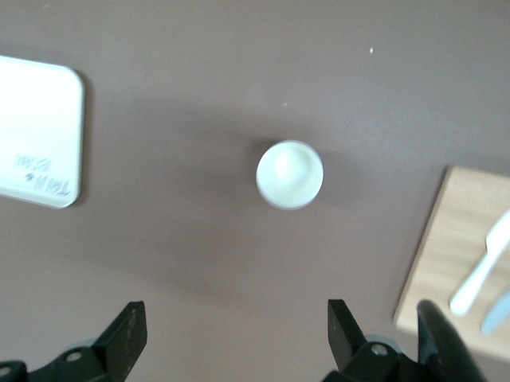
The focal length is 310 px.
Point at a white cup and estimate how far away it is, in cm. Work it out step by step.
Pixel: (289, 170)
Endpoints: (279, 207), (300, 142)
Size in pixels = sqrt((300 - 279)^2 + (207 - 142)^2) = 68 px
Physical size: about 8.0 cm
Distance from the camera = focal length * physical size / size in pixels = 310 * 8.0 / 68 = 36.5 cm
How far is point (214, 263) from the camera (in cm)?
48.4
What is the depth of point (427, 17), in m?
0.372
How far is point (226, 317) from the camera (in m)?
0.498
